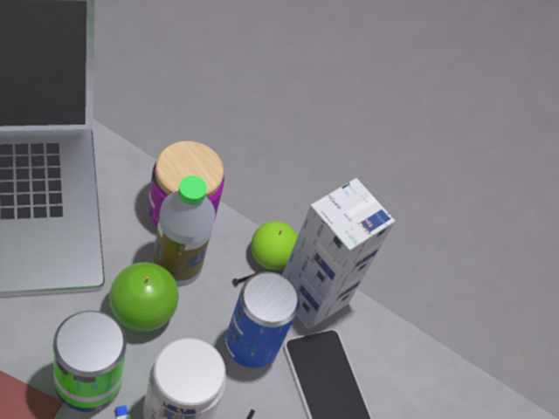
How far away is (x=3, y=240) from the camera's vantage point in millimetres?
1091

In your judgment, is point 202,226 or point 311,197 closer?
point 202,226

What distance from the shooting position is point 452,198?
228.6 cm

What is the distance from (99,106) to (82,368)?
1.389 metres

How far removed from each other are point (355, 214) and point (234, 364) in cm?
24.1

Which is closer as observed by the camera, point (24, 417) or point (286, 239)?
point (24, 417)

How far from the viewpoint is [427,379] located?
1114mm

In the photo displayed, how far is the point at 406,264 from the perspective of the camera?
2.157m

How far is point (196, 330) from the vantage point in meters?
1.090

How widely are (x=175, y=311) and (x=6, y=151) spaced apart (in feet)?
1.014

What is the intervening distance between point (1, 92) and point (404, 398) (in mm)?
612

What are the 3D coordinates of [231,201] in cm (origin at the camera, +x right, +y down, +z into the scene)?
(-11.2, -1.9, 215.7)

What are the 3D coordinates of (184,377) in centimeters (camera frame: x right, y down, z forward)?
(-9.5, 16.9, 92.5)

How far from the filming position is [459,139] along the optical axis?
2.396 m

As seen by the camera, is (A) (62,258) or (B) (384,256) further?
(B) (384,256)

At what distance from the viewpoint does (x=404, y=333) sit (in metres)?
1.141

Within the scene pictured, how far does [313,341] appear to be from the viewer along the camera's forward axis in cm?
110.2

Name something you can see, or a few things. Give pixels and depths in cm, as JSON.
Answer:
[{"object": "bottle", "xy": [184, 230], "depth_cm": 101.3}, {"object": "jar", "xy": [185, 381], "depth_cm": 92.3}, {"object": "box", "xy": [335, 250], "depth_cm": 97.7}, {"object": "can", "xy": [88, 360], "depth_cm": 92.9}]
